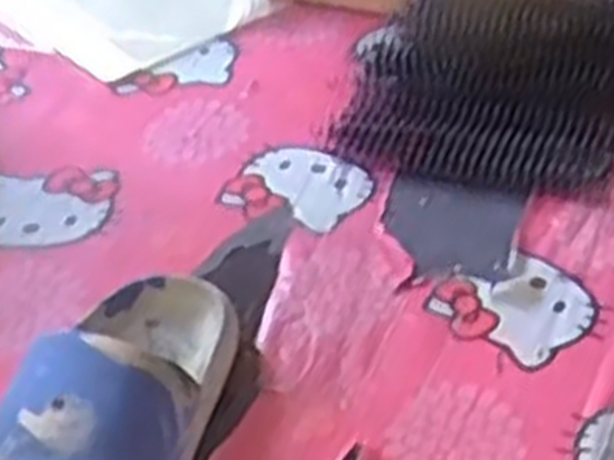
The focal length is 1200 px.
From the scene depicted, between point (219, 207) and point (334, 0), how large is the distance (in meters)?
0.236

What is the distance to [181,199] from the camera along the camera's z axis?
68.1 centimetres

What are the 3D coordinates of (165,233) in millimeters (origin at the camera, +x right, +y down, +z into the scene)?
(-74, 2, 643)

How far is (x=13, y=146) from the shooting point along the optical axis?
28.54 inches

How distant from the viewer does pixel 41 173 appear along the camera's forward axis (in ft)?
2.316

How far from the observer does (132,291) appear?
1.931ft

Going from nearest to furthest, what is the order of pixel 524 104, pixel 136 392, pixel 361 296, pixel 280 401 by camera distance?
1. pixel 136 392
2. pixel 280 401
3. pixel 361 296
4. pixel 524 104

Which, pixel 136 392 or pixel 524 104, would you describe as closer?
pixel 136 392

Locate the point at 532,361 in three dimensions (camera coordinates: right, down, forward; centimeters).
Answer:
(10.7, 6.3, 56.5)

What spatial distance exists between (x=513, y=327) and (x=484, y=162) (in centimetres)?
13.3

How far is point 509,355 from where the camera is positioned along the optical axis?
1.864ft

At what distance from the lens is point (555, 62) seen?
0.721 metres

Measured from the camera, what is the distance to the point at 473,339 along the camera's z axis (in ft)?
1.892

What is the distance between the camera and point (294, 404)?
1.806ft

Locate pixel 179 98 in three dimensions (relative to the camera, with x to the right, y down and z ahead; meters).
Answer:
(-0.080, -0.083, 0.773)

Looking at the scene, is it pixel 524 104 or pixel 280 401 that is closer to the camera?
pixel 280 401

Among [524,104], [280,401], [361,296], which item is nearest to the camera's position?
[280,401]

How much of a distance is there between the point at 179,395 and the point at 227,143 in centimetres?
25.2

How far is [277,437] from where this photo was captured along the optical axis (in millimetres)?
537

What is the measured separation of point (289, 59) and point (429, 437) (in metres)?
0.342

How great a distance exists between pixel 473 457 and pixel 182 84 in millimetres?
366

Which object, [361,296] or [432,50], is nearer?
[361,296]
